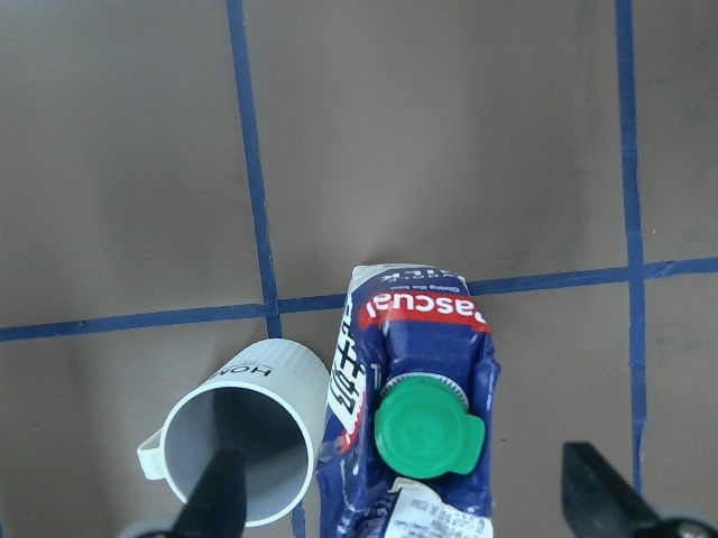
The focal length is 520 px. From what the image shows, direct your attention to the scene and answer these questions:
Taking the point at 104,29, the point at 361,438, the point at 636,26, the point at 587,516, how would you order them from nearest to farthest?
the point at 587,516 < the point at 361,438 < the point at 636,26 < the point at 104,29

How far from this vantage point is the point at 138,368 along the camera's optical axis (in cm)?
37.3

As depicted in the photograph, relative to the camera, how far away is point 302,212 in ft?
1.14

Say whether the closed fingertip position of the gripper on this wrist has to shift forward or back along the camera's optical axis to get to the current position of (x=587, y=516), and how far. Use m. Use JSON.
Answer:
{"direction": "back", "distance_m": 0.031}

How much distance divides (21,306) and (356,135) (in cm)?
27.0

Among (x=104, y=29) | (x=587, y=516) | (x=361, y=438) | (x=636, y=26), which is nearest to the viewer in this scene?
(x=587, y=516)

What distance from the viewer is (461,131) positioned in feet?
1.10

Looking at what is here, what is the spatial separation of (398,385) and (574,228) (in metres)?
0.22

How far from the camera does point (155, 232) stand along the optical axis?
1.173 feet

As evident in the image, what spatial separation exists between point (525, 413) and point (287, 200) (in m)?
0.22

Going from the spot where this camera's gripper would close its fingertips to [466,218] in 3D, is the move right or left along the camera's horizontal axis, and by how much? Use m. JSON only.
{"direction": "right", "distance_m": 0.055}

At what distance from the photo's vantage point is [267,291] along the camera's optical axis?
0.36m

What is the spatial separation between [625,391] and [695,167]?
154 mm

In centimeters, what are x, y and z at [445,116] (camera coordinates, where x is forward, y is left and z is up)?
(33.4, -5.2, 9.6)

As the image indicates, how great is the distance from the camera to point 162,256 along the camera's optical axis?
1.180 feet

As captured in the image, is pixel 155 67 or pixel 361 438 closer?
pixel 361 438

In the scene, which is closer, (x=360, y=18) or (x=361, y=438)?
(x=361, y=438)

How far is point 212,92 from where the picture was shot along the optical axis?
0.34 m

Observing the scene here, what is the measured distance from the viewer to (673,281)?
1.113 feet

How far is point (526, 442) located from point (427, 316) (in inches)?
8.77

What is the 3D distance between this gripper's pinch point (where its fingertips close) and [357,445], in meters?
0.02

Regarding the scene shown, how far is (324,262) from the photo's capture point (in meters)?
0.35

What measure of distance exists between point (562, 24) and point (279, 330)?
0.886 ft

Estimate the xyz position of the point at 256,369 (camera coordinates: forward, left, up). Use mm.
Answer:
(291, 61, -58)

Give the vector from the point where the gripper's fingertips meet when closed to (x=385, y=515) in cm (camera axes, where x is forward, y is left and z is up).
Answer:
(0.9, 0.4, -2.1)

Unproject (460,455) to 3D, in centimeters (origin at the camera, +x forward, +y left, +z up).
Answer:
(16.5, -3.0, -6.1)

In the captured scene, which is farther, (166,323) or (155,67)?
(166,323)
